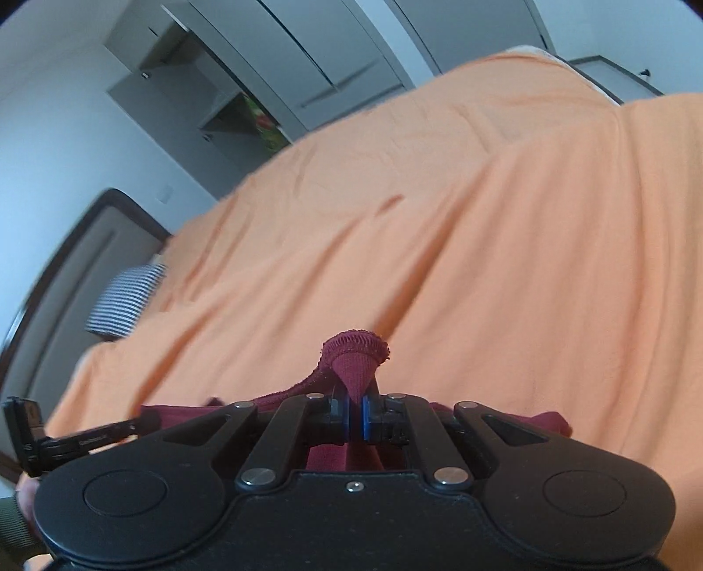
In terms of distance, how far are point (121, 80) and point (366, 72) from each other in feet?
6.080

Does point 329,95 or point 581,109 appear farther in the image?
point 329,95

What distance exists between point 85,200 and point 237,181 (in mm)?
1283

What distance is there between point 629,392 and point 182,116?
113.30 inches

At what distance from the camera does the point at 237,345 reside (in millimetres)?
385

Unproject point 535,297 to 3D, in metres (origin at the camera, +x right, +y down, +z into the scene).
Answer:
(0.114, -0.001, 0.190)

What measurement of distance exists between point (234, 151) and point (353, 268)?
266.4 cm

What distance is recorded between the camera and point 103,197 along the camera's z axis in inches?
55.97

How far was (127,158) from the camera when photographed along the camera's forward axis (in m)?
1.706

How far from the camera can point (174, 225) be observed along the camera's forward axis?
6.664 ft

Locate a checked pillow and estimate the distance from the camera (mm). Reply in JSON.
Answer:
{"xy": [125, 298], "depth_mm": 1272}

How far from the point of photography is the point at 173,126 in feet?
6.532

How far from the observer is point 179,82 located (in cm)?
198.0

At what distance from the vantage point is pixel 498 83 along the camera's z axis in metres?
0.630

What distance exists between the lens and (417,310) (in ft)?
0.818

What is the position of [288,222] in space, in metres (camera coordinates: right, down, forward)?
(-0.181, -0.197, 0.828)

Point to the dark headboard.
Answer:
[66,272]

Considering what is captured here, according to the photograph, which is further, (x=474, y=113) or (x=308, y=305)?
(x=474, y=113)
